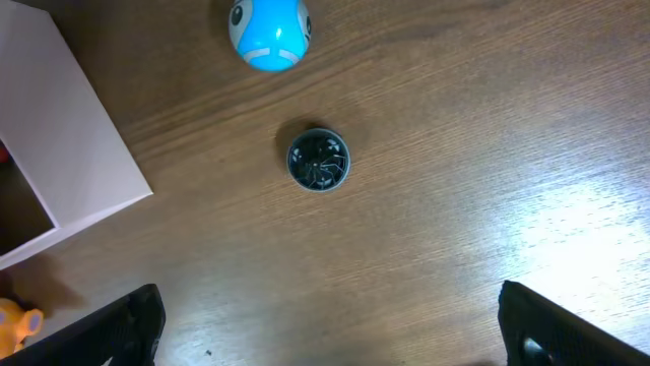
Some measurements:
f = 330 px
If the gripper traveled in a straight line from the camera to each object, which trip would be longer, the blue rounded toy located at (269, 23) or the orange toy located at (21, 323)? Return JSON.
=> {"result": "the orange toy"}
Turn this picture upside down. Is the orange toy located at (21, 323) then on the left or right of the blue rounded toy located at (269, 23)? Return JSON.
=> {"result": "right"}
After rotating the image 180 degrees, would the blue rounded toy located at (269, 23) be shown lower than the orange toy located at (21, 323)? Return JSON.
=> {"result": "yes"}
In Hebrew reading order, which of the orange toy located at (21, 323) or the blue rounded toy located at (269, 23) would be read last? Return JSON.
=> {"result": "the orange toy"}
